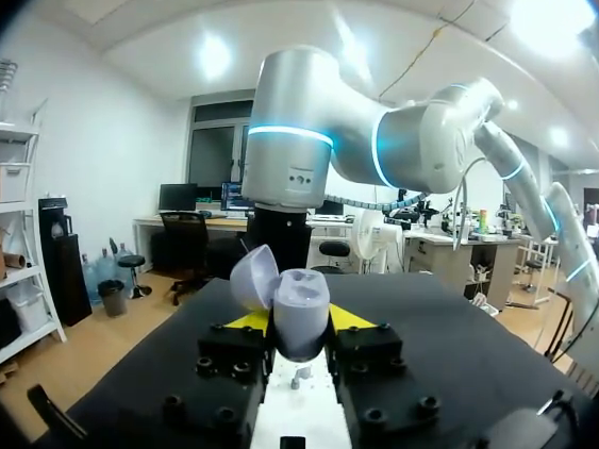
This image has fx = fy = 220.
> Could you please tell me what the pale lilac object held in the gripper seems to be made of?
Smooth plastic
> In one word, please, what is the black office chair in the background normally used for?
Sitting
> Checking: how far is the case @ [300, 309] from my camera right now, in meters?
Around 0.09 m.
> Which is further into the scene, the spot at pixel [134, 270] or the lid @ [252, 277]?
The spot at pixel [134, 270].
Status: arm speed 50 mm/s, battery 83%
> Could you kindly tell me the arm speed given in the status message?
50 mm/s
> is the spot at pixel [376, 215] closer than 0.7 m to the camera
Nope.
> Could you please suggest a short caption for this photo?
Robot arm in a bright lab
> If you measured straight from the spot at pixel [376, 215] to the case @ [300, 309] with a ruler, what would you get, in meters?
Around 1.24 m.
